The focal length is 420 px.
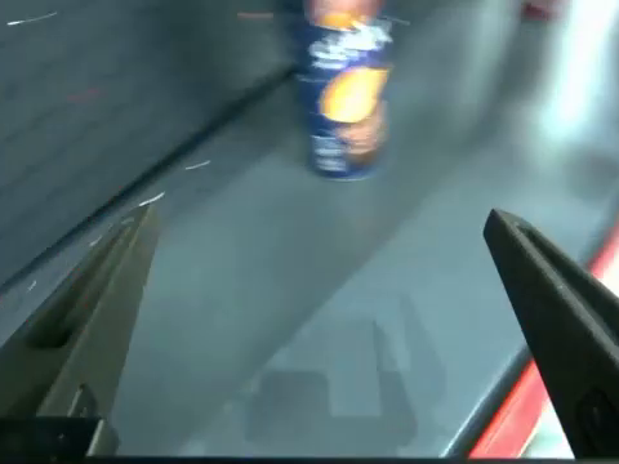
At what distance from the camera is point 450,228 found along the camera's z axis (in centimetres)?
32.6

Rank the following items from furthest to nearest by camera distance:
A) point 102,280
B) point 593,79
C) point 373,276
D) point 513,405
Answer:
1. point 593,79
2. point 373,276
3. point 513,405
4. point 102,280

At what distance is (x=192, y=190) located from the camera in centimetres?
39.3

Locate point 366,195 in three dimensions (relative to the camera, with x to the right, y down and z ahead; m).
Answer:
(0.048, -0.031, 0.363)

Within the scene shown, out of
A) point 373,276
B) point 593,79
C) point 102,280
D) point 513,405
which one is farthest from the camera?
point 593,79

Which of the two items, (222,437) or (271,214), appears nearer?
(222,437)

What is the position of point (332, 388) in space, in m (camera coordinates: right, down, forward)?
(0.013, 0.097, 0.260)

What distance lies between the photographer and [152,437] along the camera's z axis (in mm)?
258

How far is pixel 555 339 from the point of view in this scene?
0.096m

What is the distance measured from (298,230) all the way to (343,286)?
6.8 cm

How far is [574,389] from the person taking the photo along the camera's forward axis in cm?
8.9

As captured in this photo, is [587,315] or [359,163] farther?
[359,163]

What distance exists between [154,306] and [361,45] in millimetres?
241

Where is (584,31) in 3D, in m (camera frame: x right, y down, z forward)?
(0.302, -0.220, 0.480)

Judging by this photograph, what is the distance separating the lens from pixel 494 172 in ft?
1.174

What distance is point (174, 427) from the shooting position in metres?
0.260

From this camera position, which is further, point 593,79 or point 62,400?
point 593,79

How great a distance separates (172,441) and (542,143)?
36.8 centimetres

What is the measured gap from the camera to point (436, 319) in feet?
0.916

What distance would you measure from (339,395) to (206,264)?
0.489 feet

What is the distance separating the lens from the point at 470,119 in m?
0.408

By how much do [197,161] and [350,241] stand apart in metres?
0.180

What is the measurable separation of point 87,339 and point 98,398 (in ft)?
0.047
